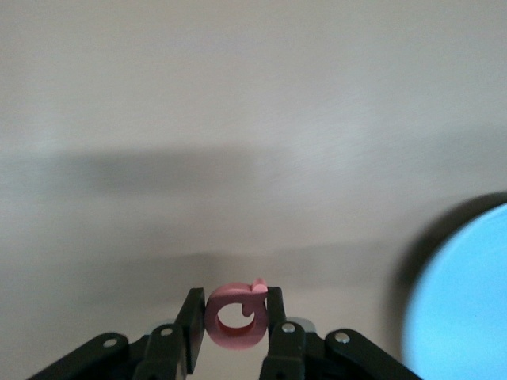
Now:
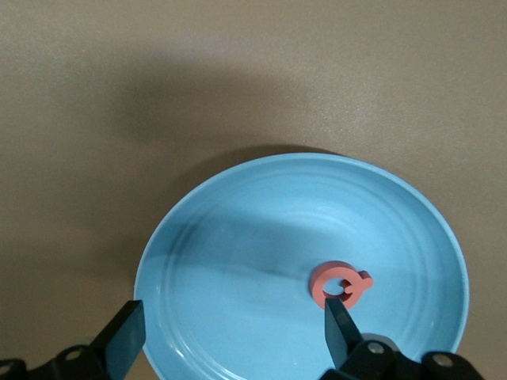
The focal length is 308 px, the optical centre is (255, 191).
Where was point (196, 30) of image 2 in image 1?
[393, 135]
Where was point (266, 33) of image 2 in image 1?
[444, 122]
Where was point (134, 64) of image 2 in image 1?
[353, 173]
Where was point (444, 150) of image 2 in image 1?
out of view
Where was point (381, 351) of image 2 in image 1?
on the gripper
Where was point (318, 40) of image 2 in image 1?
[482, 115]
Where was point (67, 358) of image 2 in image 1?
on the gripper
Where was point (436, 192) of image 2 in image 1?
out of view
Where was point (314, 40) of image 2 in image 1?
[480, 116]
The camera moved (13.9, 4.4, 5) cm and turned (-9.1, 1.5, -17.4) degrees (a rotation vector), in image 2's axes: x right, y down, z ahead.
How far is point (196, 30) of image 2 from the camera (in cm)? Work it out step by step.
In image 1: (393, 135)
Lens distortion: small
Corrected for the turn = (393, 135) rotated by (9.1, -1.5, 17.4) degrees = (406, 129)
Disparity in x = 406 - 196 = 210 px
Pixels from centre = 406 - 255 = 151 px
Depth = (focal length * move right - pixels from centre * move ahead) / disparity = (308 * 13.9 - 151 * 5) / 210 = (4281.2 - 755) / 210 = 3526.2 / 210 = 16.8 cm
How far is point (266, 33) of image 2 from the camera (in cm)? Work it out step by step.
In image 1: (444, 122)
Lens distortion: small
Corrected for the turn = (444, 122) rotated by (9.1, -1.5, 17.4) degrees = (459, 132)
Disparity in x = 459 - 266 = 193 px
Pixels from centre = 459 - 255 = 204 px
Depth = (focal length * move right - pixels from centre * move ahead) / disparity = (308 * 13.9 - 204 * 5) / 193 = (4281.2 - 1020) / 193 = 3261.2 / 193 = 16.9 cm
